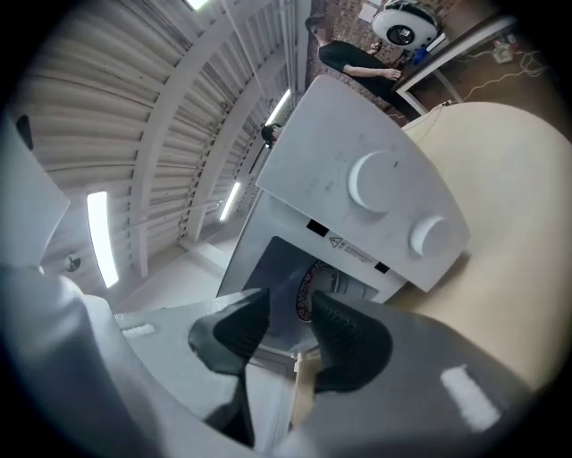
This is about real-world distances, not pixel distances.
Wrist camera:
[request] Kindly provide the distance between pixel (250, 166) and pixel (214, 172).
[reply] 6.9 feet
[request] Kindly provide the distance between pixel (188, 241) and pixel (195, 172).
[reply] 5.6 feet
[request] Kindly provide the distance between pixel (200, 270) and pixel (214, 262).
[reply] 1.2 feet
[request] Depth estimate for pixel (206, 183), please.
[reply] 8.4 feet
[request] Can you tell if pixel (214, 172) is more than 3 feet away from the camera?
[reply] yep
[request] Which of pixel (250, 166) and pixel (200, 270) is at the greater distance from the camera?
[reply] pixel (250, 166)
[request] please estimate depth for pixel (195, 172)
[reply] 7.5 feet
